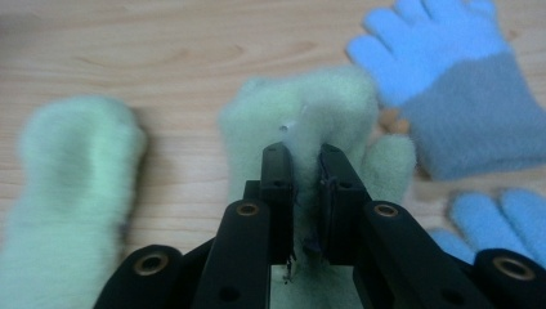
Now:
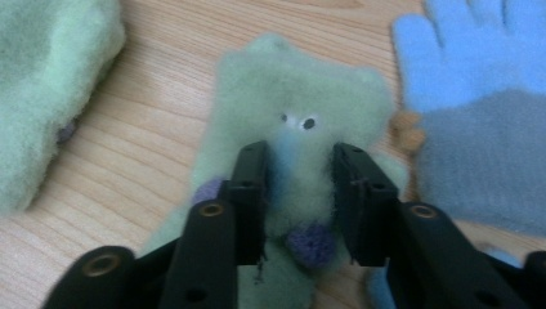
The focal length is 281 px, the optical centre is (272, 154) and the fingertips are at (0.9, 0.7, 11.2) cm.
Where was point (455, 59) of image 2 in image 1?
[405, 56]
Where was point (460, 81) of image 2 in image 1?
[417, 71]
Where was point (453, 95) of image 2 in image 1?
[417, 83]
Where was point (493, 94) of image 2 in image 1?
[446, 71]
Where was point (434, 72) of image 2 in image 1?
[394, 72]
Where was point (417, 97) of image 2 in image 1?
[390, 95]
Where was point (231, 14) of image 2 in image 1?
[218, 89]
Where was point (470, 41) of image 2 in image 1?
[411, 39]
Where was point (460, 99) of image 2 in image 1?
[423, 84]
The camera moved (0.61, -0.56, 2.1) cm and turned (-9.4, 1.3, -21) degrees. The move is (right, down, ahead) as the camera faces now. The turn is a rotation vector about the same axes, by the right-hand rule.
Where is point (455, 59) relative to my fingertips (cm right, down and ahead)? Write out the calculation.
Same point in image 1: (405, 56)
Lens distortion: small
With the camera's turn undone = (405, 56) rotated by (9.4, -1.3, 21) degrees = (441, 61)
Disparity in x = 441 - 455 = -14 px
Pixels from centre = 441 - 272 = 169 px
Depth = (focal length * move right - pixels from centre * move ahead) / disparity = (281 * 0.61 - 169 * 2.1) / (-14) = (171.41 - 354.9) / (-14) = -183.49 / (-14) = 13.1 cm
Right of the camera = (x - centre x) * depth / focal length = (455 - 272) * 13.1 / 281 = 8.5 cm
Down from the camera = (y - centre y) * depth / focal length = (59 - 154) * 13.1 / 281 = -4.4 cm
From the fingertips = (right, down, depth) - fingertips = (8.5, -4.4, 13.1) - (0.9, 0.7, 11.2) = (7.6, -5.1, 1.9) cm
Would closing now pinch that exact spot? no
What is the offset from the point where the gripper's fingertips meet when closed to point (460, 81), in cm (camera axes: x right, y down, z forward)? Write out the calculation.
Same point in image 1: (417, 71)
Lens distortion: small
With the camera's turn undone = (417, 71) rotated by (9.4, -1.3, 21) degrees = (445, 81)
Disparity in x = 445 - 460 = -15 px
Pixels from centre = 445 - 272 = 173 px
Depth = (focal length * move right - pixels from centre * move ahead) / disparity = (281 * 0.61 - 173 * 2.1) / (-15) = (171.41 - 363.3) / (-15) = -191.89 / (-15) = 12.8 cm
Right of the camera = (x - centre x) * depth / focal length = (460 - 272) * 12.8 / 281 = 8.6 cm
Down from the camera = (y - centre y) * depth / focal length = (81 - 154) * 12.8 / 281 = -3.3 cm
From the fingertips = (right, down, depth) - fingertips = (8.6, -3.3, 12.8) - (0.9, 0.7, 11.2) = (7.7, -4.0, 1.6) cm
Would closing now pinch that exact spot? no
